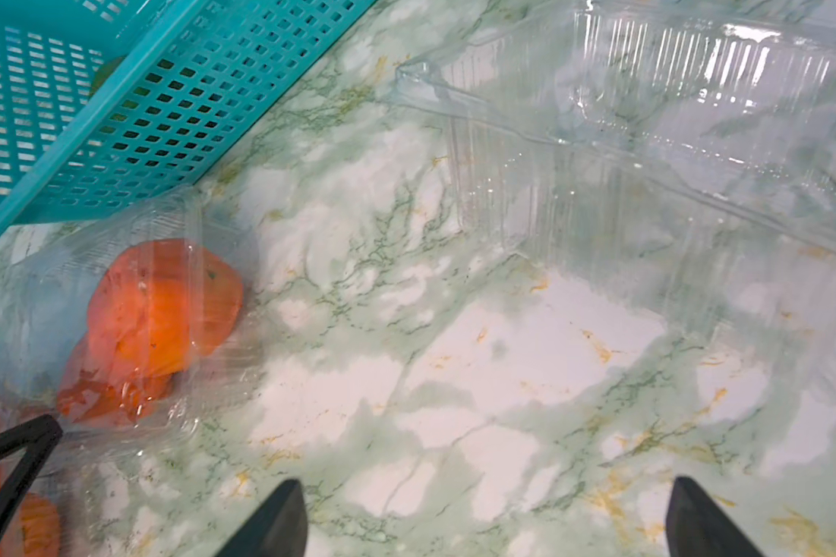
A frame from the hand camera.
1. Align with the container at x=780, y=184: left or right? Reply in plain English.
The lateral correction needed for the container at x=780, y=184 is to the right.
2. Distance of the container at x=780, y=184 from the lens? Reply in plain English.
From the lens, the container at x=780, y=184 is about 216 millimeters away.
